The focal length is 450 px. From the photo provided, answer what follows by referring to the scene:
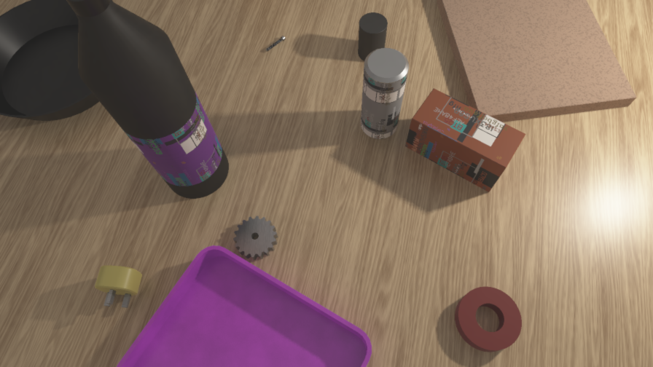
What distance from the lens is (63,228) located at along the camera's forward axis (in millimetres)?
602

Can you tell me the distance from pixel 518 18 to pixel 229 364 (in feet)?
2.122

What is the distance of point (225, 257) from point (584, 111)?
54.2cm

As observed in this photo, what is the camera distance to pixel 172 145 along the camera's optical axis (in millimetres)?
492

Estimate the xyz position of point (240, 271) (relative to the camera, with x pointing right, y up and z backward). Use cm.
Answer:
(-10.8, -11.1, -56.5)

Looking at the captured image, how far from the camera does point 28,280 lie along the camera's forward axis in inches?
22.56

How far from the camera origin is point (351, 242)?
22.82 inches

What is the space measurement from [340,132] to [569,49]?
1.199 ft

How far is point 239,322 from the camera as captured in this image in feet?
1.768

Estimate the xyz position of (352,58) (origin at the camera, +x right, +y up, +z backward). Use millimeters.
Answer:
(41, 196, -710)

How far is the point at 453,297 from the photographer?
1.790ft

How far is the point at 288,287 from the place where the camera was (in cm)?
52.6

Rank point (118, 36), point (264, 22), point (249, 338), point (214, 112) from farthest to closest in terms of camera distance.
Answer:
1. point (264, 22)
2. point (214, 112)
3. point (249, 338)
4. point (118, 36)

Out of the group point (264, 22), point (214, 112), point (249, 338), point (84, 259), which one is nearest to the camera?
point (249, 338)

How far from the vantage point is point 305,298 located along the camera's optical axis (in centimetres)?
52.0

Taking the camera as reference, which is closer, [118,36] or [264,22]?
[118,36]

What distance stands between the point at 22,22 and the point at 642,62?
0.976 m

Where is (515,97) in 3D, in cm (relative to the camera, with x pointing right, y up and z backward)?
(26.8, 12.1, -64.0)

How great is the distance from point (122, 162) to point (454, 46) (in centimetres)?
52.3

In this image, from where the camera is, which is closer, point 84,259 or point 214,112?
point 84,259

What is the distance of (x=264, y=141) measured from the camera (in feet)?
2.131

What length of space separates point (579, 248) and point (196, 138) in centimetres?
48.5
